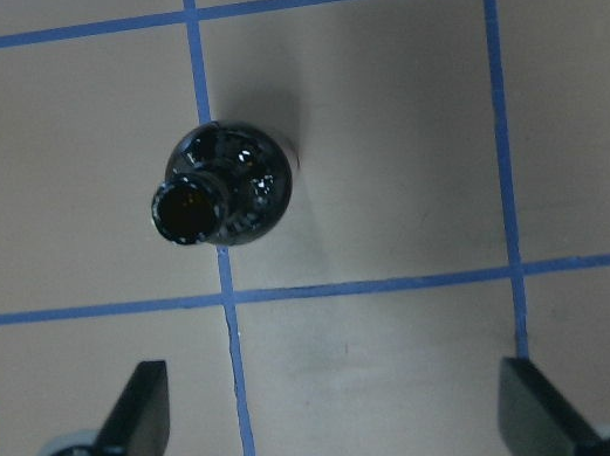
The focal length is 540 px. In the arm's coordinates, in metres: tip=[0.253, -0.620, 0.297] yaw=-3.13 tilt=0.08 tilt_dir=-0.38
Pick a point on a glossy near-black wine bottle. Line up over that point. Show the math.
Glossy near-black wine bottle: pixel (223, 195)
Where the gripper would land: (329, 219)
Gap right in the picture ≈ -0.043 m
Gap up in the picture ≈ 0.047 m
Picture right, in the arm's axes = (cos(yaw), sin(yaw)) = (cos(-3.13), sin(-3.13)) = (-1.000, -0.012)
Picture up, in the arm's axes = (-sin(yaw), cos(yaw)) = (0.012, -1.000)
Move = gap right * picture right + gap up * picture up = -0.043 * (-1.000, -0.012) + 0.047 * (0.012, -1.000) = (0.044, -0.046) m
New position = tip + move = (0.253, -0.620) + (0.044, -0.046) = (0.297, -0.666) m
Length of the move = sqrt(0.044^2 + (-0.046)^2) = 0.064 m
Already lined up (within 0.02 m)? 0.064 >= 0.02, so no
